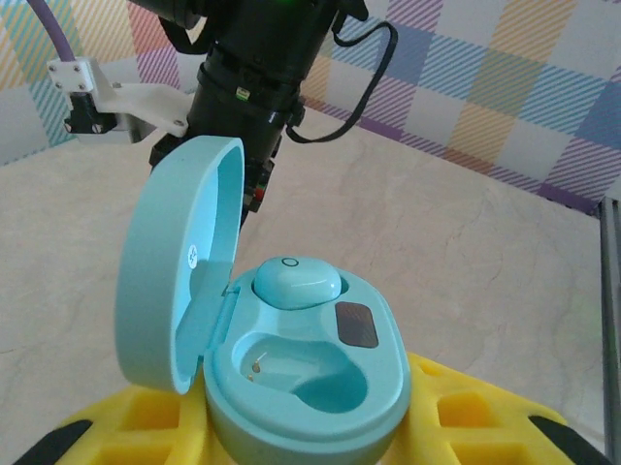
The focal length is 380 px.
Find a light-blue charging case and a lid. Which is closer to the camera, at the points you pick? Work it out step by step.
Light-blue charging case: at (310, 359), depth ~ 7.5 cm
Lid: at (176, 263), depth ~ 5.4 cm
Depths: 5.4 < 7.5
Closer: lid
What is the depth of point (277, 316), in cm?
8.3
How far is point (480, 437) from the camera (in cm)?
5.5
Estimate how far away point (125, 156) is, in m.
0.532
